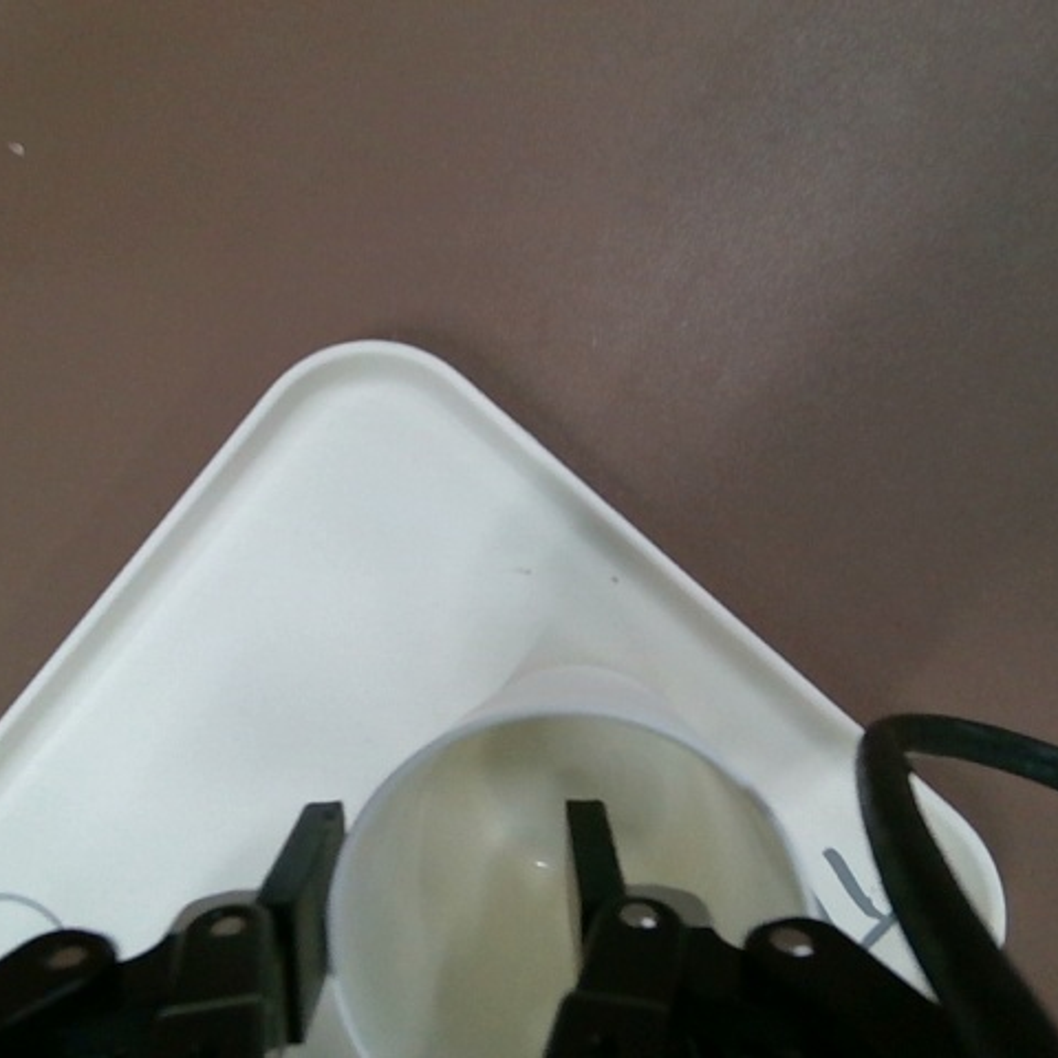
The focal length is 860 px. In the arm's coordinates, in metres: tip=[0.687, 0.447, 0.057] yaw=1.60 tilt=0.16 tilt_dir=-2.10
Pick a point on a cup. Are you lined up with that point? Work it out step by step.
Cup: pixel (450, 926)
Going straight down, the gripper lands at: (490, 764)
Gap right in the image ≈ -0.004 m
Gap up in the image ≈ -0.026 m
Image right, in the arm's axes = (cos(yaw), sin(yaw)) = (cos(1.60), sin(1.60)) = (-0.029, 1.000)
Image up, in the arm's axes = (-sin(yaw), cos(yaw)) = (-1.000, -0.029)
Move = gap right × image right + gap up × image up = -0.004 × (-0.029, 1.000) + (-0.026) × (-1.000, -0.029) = (0.026, -0.003) m
Goal = tip + move = (0.687, 0.447) + (0.026, -0.003) = (0.713, 0.444) m
Length of the move = √(0.026² + (-0.003)²) = 0.026 m
Lined up (within 0.02 m)? 0.026 ≥ 0.02, so no
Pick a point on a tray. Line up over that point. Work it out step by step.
Tray: pixel (382, 552)
Going straight down, the gripper lands at: (490, 764)
Gap right in the image ≈ -0.027 m
Gap up in the image ≈ 0.054 m
Image right, in the arm's axes = (cos(yaw), sin(yaw)) = (cos(1.60), sin(1.60)) = (-0.029, 1.000)
Image up, in the arm's axes = (-sin(yaw), cos(yaw)) = (-1.000, -0.029)
Move = gap right × image right + gap up × image up = -0.027 × (-0.029, 1.000) + 0.054 × (-1.000, -0.029) = (-0.053, -0.029) m
Goal = tip + move = (0.687, 0.447) + (-0.053, -0.029) = (0.634, 0.418) m
Length of the move = √((-0.053)² + (-0.029)²) = 0.060 m
Lined up to begin with (within 0.02 m)? 0.060 ≥ 0.02, so no
